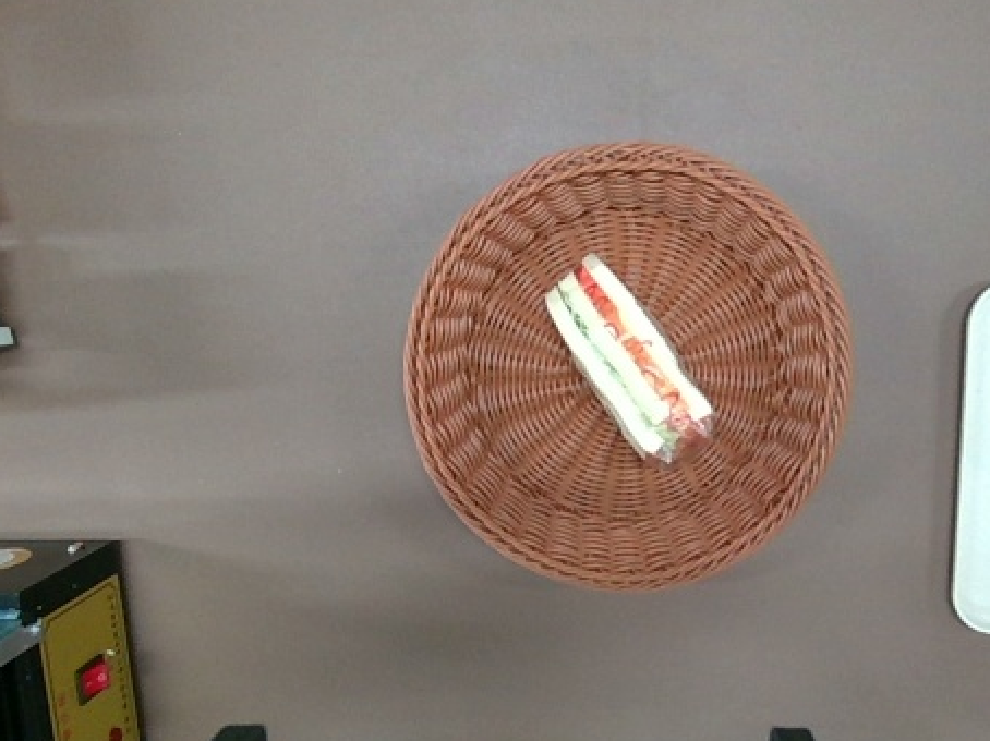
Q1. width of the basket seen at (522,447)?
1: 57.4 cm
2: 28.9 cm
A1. 2

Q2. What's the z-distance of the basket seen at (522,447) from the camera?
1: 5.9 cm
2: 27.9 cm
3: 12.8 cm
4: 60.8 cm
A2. 4

